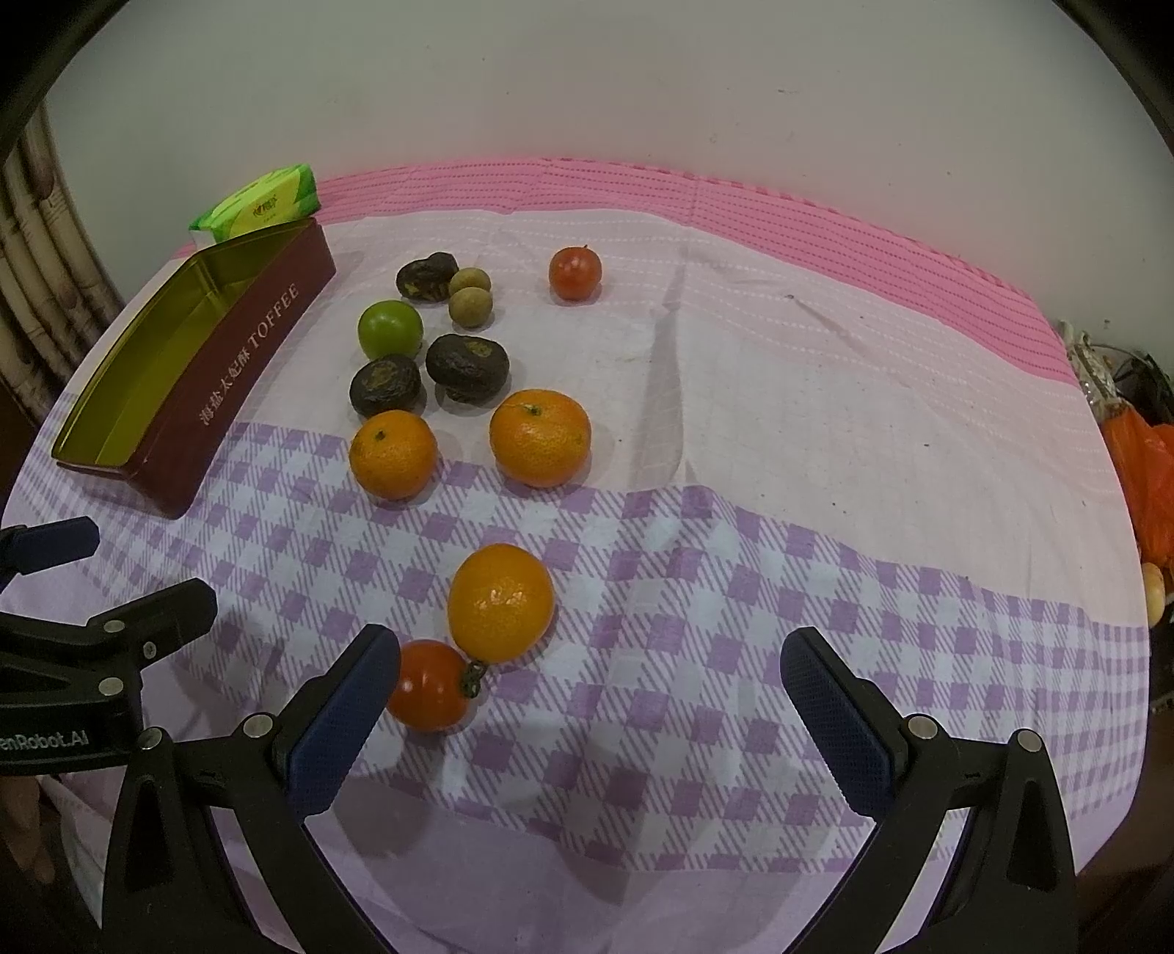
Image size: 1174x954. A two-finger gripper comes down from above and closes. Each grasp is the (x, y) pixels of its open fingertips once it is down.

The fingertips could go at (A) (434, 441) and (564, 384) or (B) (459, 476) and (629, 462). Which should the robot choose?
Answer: B

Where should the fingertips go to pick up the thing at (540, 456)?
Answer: [[472, 463], [615, 445]]

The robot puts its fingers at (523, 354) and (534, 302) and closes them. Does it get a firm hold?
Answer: No

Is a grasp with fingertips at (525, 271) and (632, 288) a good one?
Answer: Yes

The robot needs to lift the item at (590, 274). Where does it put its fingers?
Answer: [[533, 285], [616, 285]]

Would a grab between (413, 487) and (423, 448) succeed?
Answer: No

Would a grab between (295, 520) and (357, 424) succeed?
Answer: No

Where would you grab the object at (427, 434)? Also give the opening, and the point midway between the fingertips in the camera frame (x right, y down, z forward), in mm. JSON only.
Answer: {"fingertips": [[344, 503], [458, 432]], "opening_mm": 61, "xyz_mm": [-83, -14, 186]}

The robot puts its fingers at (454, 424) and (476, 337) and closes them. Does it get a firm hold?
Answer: Yes

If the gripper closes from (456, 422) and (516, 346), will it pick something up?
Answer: Yes

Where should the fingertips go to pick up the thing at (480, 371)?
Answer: [[442, 418], [503, 341]]

